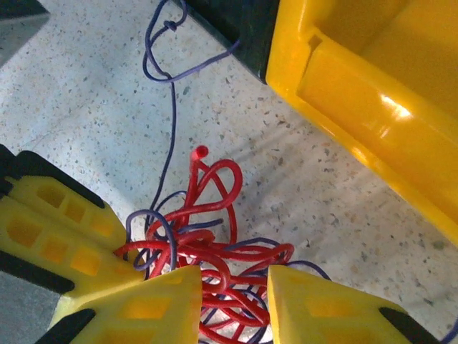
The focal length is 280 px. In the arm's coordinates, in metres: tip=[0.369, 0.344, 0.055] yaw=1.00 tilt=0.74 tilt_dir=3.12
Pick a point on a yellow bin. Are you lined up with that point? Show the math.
Yellow bin: at (368, 67)
Spot straight below the gripper: (257, 268)
Gap right in the image ≈ 0.045 m
Gap up in the image ≈ 0.061 m
Image right, in the arm's axes = (cos(yaw), sin(yaw)) = (cos(1.00), sin(1.00)) = (0.540, 0.841)
Image up, in the arm's axes = (-sin(yaw), cos(yaw)) = (-0.841, 0.540)
Move = gap right × image right + gap up × image up = 0.045 × (0.540, 0.841) + 0.061 × (-0.841, 0.540) = (-0.027, 0.071) m
New position = tip + move = (0.369, 0.344) + (-0.027, 0.071) = (0.342, 0.415) m
Distance to move = √((-0.027)² + 0.071²) = 0.076 m
Lined up (within 0.02 m)? 0.076 ≥ 0.02, so no
